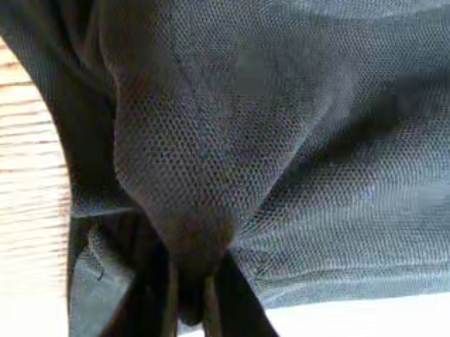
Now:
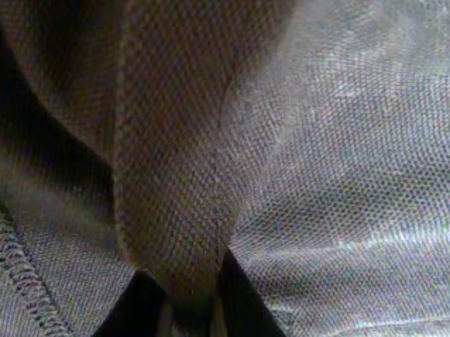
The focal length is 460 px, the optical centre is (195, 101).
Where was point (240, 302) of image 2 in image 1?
on the gripper
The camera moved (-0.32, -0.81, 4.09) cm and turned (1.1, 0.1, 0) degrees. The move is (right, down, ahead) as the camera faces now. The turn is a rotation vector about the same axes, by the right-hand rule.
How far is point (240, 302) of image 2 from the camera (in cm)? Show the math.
In image 1: it moves with the camera, so can't triangulate
Depth by eye: about 6.7 cm
